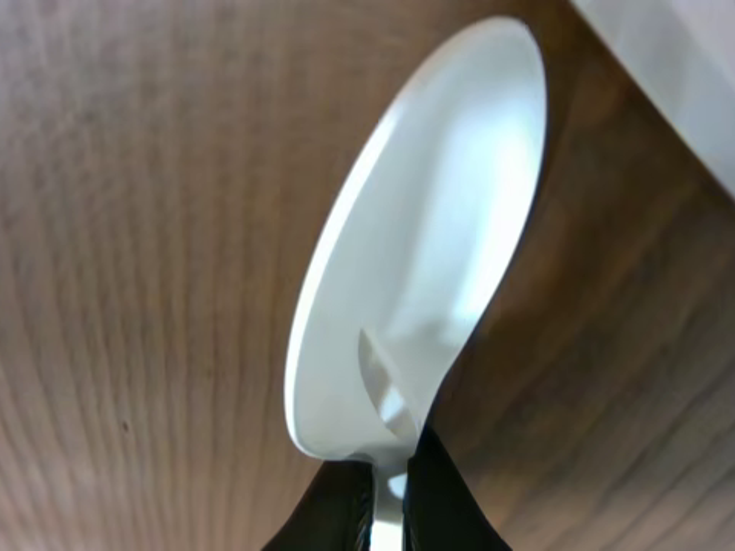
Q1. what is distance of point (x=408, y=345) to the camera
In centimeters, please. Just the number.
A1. 7.4

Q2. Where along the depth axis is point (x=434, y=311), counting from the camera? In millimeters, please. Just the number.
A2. 72

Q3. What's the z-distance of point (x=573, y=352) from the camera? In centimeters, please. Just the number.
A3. 8.2

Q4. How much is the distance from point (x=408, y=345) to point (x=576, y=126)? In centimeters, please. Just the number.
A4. 3.7

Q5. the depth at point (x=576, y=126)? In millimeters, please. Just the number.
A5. 60

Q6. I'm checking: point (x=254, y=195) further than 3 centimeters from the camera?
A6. Yes

